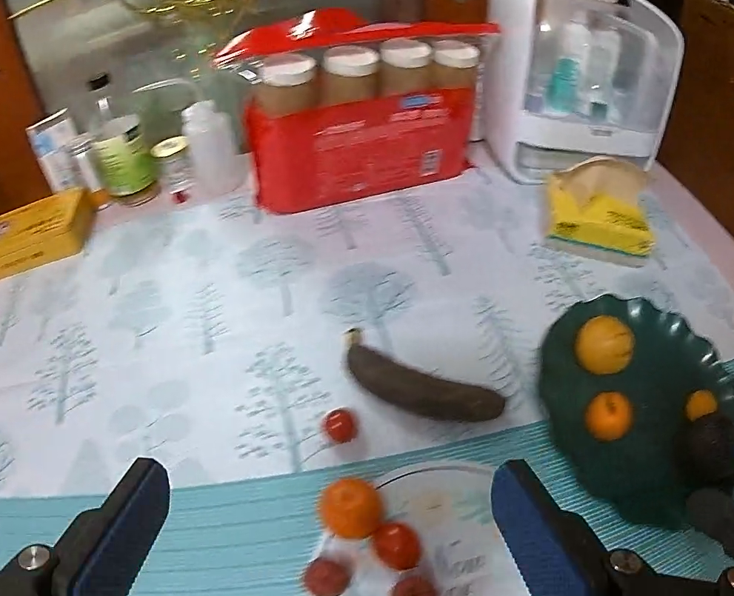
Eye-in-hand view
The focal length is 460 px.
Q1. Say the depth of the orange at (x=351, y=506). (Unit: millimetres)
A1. 275 millimetres

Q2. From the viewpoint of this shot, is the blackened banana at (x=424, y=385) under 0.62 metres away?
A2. yes

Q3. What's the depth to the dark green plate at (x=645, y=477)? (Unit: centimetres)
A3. 30.5 centimetres

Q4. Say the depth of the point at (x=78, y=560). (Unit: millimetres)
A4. 60 millimetres

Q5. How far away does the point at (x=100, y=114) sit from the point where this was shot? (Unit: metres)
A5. 0.475 metres

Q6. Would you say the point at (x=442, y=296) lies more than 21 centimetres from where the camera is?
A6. yes

